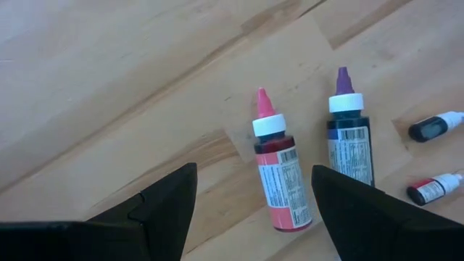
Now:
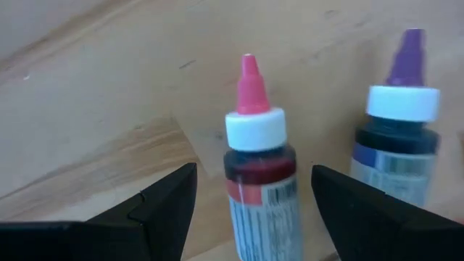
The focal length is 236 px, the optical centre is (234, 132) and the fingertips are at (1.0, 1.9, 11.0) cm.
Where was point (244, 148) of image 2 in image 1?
[264, 134]
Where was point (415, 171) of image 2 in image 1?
[359, 136]
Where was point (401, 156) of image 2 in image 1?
[350, 129]
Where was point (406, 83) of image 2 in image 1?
[345, 92]
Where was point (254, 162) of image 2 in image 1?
[270, 140]
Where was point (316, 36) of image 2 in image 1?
[295, 76]
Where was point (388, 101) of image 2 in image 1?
[339, 102]
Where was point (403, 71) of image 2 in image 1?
[342, 87]
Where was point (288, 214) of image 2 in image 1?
[294, 168]
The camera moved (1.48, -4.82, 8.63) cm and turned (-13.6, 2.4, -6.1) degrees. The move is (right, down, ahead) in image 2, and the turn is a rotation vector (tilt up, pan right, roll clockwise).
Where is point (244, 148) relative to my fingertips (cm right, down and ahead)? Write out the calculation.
Match in image 1: (264, 134)
Lens distortion: small
Without the rotation = (264, 134) rotated by (13.6, -2.4, 6.1) degrees = (257, 80)
Parallax in y = 80 - 148 = -68 px
Pixels from centre = 80 - 132 = -52 px
Depth = (focal length · move down - pixels from centre · move ahead) / parallax = (236 · (-4.82) - (-52) · 8.63) / (-68) = (-1137.52 - (-448.76)) / (-68) = -688.76 / (-68) = 10.1 cm
Right of the camera = (x - centre x) · depth / focal length = (244 - 234) · 10.1 / 236 = 0.4 cm
Down from the camera = (y - centre y) · depth / focal length = (148 - 132) · 10.1 / 236 = 0.7 cm
From the fingertips = (right, down, depth) - fingertips = (0.4, 0.7, 10.1) - (1.0, 1.9, 11.0) = (-0.6, -1.2, -0.9) cm
Between the fingers? maybe
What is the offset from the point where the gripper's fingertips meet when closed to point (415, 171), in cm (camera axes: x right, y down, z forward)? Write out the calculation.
Match in image 1: (359, 136)
Lens distortion: small
Without the rotation = (359, 136) rotated by (13.6, -2.4, 6.1) degrees = (351, 93)
Parallax in y = 93 - 171 = -78 px
Pixels from centre = 93 - 132 = -39 px
Depth = (focal length · move down - pixels from centre · move ahead) / parallax = (236 · (-4.82) - (-39) · 8.63) / (-78) = (-1137.52 - (-336.57)) / (-78) = -800.95 / (-78) = 10.3 cm
Right of the camera ≈ 8.1 cm
Down from the camera ≈ 1.7 cm
From the fingertips = (right, down, depth) - fingertips = (8.1, 1.7, 10.3) - (1.0, 1.9, 11.0) = (7.1, -0.2, -0.7) cm
Between the fingers? no
